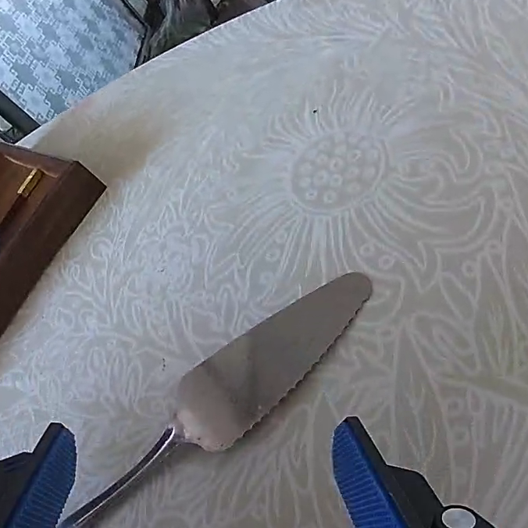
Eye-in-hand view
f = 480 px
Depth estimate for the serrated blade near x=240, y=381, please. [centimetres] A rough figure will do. 17
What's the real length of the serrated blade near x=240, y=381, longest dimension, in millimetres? 88
